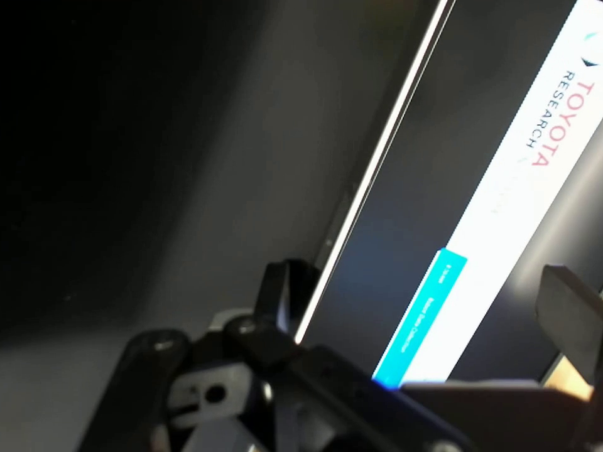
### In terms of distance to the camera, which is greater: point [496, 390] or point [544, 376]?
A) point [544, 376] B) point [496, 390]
A)

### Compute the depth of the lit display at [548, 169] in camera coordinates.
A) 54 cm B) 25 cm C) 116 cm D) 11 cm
C)

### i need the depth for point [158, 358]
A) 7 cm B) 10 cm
B)

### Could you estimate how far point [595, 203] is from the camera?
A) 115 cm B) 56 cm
A)

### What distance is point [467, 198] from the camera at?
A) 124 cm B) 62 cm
A)

